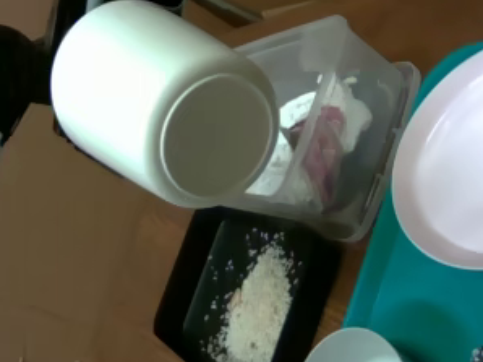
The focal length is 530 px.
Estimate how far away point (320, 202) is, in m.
0.48
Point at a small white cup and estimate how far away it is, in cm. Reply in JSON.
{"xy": [161, 94], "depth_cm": 17.1}
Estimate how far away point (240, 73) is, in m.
0.18
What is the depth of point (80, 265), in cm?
100.8
